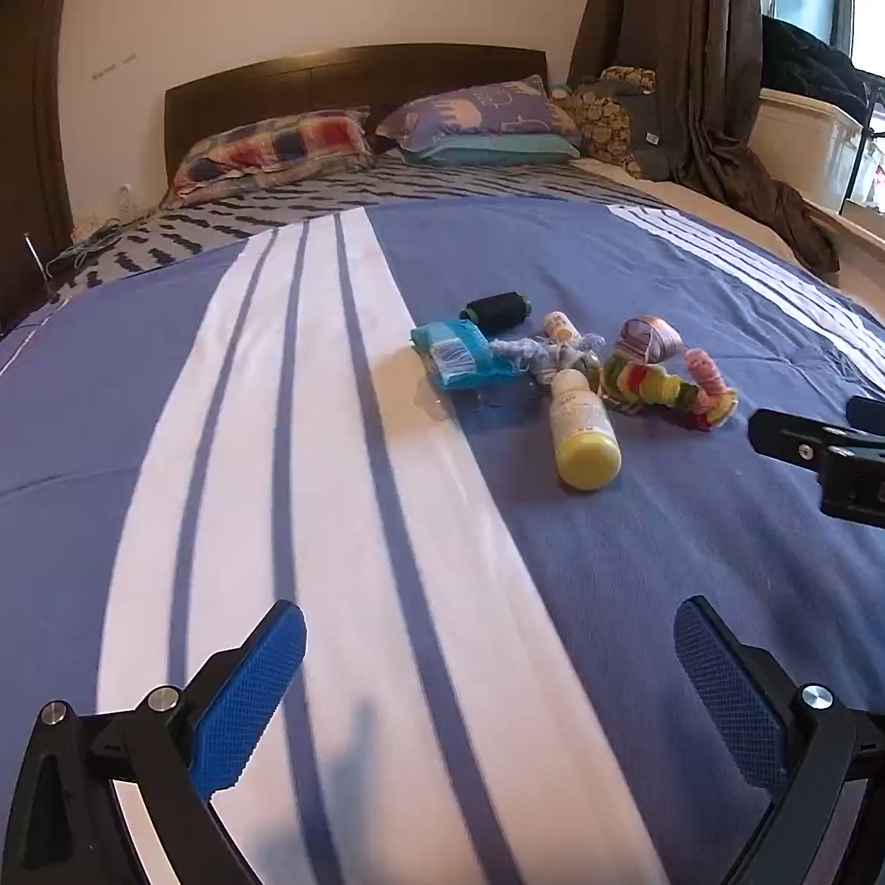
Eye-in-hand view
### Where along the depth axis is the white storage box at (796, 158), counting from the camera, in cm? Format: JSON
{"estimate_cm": 81.2}

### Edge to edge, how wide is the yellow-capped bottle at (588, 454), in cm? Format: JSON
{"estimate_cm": 2.8}

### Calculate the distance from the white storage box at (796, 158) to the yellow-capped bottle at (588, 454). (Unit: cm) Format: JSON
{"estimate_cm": 132.8}

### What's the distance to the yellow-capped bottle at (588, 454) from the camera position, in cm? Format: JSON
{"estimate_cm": 20.7}

